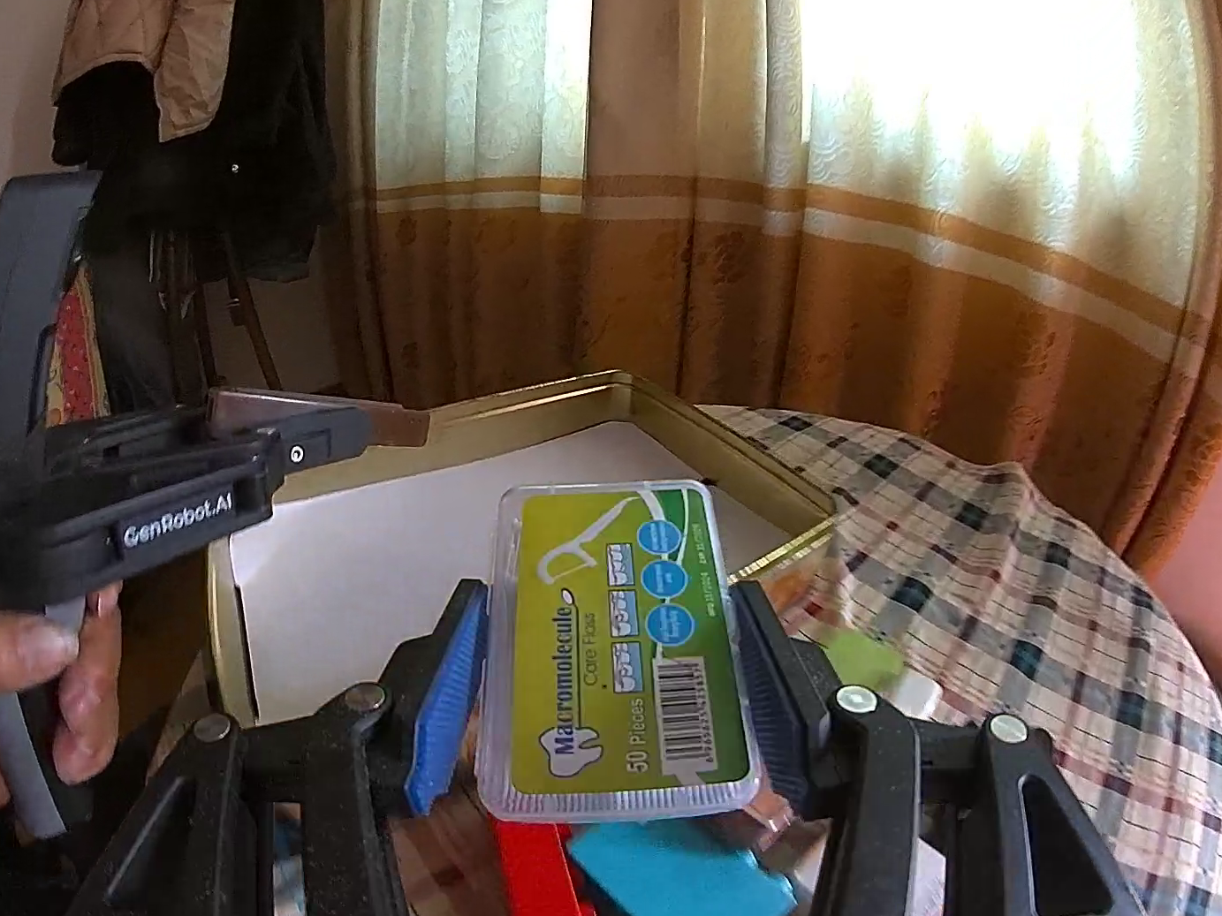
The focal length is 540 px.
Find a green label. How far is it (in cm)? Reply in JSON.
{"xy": [622, 683], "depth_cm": 9.6}
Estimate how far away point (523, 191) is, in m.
0.94
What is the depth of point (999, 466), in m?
0.35
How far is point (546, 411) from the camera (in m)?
0.37
